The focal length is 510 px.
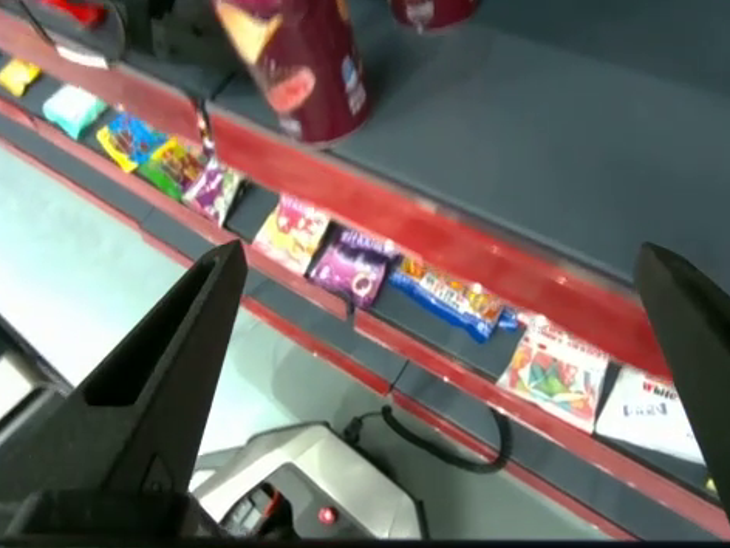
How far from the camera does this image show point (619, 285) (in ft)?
0.815

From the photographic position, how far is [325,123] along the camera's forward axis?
0.311m

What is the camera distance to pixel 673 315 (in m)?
0.106

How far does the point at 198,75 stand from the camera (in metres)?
0.398

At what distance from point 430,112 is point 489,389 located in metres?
0.430

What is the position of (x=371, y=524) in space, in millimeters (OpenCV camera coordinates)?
(14, 430, 873)

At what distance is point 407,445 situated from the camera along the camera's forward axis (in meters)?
1.090

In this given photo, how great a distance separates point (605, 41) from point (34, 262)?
1712 mm

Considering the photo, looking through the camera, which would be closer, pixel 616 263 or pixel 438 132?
pixel 616 263

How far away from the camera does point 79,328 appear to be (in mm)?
1469

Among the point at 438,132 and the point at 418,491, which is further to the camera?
the point at 418,491

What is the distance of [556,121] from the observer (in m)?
0.303

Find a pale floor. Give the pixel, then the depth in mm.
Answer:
(13,181), 1742 mm

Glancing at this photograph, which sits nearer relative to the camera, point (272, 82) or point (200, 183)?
point (272, 82)

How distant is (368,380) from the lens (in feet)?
3.657

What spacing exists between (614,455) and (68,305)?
57.81 inches

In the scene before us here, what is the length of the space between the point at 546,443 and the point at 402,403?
0.971 ft

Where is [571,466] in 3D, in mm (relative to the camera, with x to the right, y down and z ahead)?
(388, 362, 928)
